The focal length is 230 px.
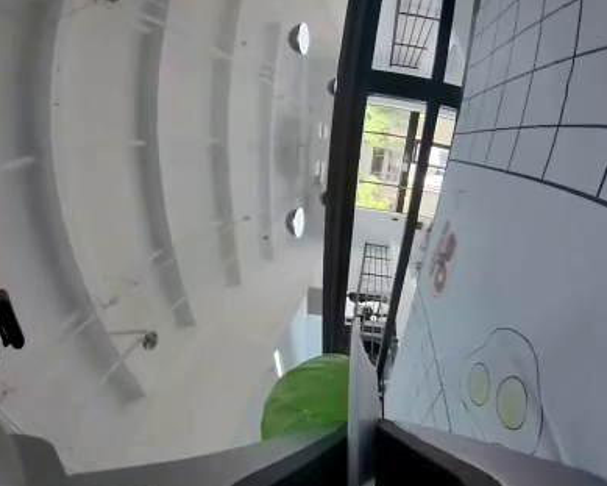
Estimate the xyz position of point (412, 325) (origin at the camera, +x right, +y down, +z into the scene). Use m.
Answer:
(0.271, 0.204, 0.524)

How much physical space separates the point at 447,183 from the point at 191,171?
3982mm

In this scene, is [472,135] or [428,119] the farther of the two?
[428,119]

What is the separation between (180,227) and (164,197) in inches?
22.74

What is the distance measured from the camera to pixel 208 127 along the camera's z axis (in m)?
3.88

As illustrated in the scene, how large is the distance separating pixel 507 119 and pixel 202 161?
14.113ft

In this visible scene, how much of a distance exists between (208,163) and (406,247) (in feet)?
13.48

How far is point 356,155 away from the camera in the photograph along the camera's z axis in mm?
613

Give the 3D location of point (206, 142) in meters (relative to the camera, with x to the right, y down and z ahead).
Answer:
(-1.592, -1.629, 3.933)

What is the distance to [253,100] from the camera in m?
4.57

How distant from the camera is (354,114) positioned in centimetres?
57.2

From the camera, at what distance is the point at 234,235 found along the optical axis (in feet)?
15.45

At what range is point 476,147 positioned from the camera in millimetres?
297

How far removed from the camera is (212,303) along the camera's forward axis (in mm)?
4315

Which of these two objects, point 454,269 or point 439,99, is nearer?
point 454,269

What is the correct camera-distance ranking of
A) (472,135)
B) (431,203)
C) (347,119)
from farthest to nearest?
(431,203)
(347,119)
(472,135)

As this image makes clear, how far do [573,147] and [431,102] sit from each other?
495 millimetres

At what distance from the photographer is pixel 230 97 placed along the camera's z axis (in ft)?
12.95

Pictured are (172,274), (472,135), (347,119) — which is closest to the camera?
(472,135)

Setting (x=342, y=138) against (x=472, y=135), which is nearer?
(x=472, y=135)

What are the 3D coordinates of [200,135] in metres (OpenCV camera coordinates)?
(-1.640, -1.697, 3.769)

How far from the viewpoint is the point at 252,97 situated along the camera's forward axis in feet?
14.73

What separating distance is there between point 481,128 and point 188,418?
11.871 ft
